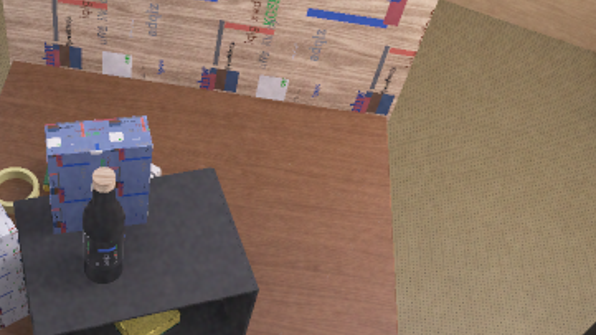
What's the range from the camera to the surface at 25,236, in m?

The camera sees the surface at 25,236 at a depth of 1.23m.

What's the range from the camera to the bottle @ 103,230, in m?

The camera sees the bottle @ 103,230 at a depth of 1.10m.

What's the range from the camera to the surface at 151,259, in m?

The camera sees the surface at 151,259 at a depth of 1.25m.

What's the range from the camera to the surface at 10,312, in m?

The camera sees the surface at 10,312 at a depth of 1.33m.

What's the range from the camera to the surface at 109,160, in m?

The camera sees the surface at 109,160 at a depth of 1.14m.

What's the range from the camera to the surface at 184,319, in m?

The camera sees the surface at 184,319 at a depth of 1.43m.

